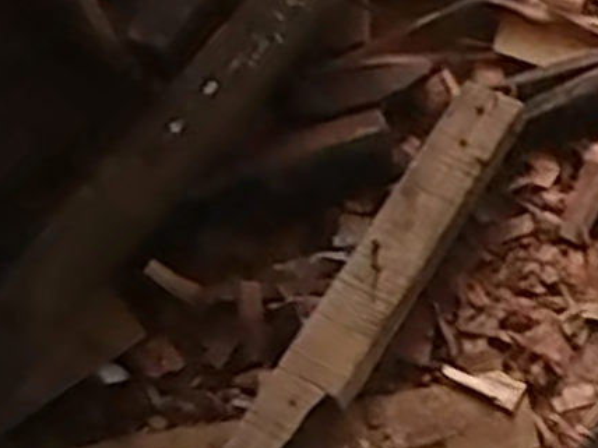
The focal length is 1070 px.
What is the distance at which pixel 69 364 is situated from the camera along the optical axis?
35.26 inches

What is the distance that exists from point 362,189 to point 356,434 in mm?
248

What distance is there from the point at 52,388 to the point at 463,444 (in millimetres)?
334

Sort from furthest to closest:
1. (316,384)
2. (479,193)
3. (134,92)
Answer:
(134,92), (479,193), (316,384)

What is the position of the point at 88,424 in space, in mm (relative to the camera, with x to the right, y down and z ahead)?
(-169, 166, 899)

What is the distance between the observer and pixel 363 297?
869 millimetres

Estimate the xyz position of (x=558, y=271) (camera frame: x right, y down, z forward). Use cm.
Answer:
(23.0, 4.1, 92.8)

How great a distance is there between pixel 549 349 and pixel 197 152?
34.0 cm

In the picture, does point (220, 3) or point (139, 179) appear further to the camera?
point (220, 3)

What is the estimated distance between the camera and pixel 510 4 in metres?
1.038

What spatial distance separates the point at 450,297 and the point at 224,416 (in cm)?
21.4

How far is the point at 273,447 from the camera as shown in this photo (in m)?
0.824

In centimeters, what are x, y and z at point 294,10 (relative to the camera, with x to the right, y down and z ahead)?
(-0.1, -18.1, 94.7)

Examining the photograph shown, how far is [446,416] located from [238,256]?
241 mm

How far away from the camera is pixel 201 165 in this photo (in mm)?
924

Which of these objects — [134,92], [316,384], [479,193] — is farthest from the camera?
[134,92]

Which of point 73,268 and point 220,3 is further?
point 220,3

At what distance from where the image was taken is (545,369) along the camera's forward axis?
0.886 m

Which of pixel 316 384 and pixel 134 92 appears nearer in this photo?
pixel 316 384

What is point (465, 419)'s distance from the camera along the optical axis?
2.775 feet

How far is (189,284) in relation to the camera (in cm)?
94.8

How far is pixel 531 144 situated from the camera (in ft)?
3.121

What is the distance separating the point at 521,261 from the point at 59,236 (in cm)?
38.7
